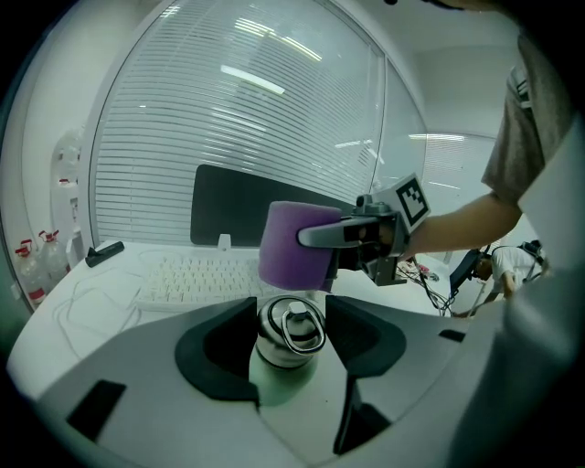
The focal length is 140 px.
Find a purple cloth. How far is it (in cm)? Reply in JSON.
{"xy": [289, 265], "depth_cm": 17.1}
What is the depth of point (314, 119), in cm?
47.1
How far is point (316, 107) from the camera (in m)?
0.455
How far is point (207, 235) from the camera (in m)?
0.392
